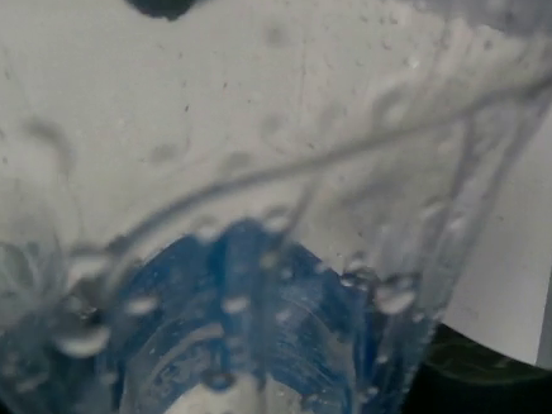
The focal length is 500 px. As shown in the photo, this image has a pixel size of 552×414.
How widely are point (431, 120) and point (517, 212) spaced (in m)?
0.112

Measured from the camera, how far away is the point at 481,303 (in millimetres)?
401

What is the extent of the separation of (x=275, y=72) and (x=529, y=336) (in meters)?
0.307

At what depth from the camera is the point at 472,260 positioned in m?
0.416

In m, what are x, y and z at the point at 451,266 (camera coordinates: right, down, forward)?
(0.146, 0.050, 0.418)

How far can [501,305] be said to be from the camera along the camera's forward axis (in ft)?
1.318

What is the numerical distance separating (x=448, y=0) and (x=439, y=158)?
0.584ft

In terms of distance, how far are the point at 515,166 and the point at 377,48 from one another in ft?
0.552

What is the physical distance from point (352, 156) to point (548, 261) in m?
0.187

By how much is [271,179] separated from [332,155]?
5.9 centimetres

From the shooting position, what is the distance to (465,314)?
39.6 cm

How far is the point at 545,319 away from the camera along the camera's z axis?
403 mm

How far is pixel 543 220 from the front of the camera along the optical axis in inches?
17.20

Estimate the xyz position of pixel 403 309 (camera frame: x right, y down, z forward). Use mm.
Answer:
(104, 84, 409)

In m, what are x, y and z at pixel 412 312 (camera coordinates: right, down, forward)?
(0.111, 0.086, 0.406)

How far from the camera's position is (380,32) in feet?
1.594

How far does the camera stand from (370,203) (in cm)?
43.2

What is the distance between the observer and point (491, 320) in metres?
0.396
